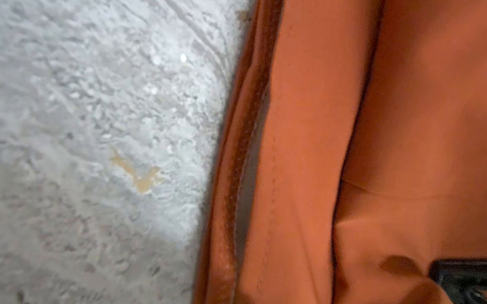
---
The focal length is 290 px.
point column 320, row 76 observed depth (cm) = 11
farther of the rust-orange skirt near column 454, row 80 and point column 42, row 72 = rust-orange skirt near column 454, row 80
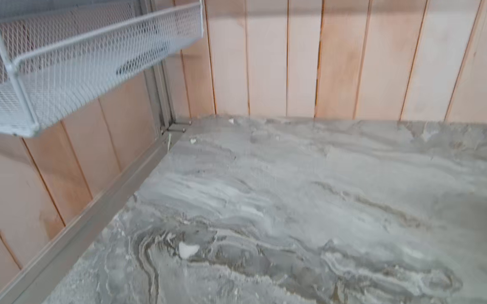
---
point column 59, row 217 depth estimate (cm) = 35
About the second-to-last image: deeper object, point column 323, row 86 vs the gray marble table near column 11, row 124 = point column 323, row 86
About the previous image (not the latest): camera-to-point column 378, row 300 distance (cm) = 14
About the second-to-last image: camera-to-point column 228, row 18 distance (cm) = 9
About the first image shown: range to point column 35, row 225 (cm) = 6
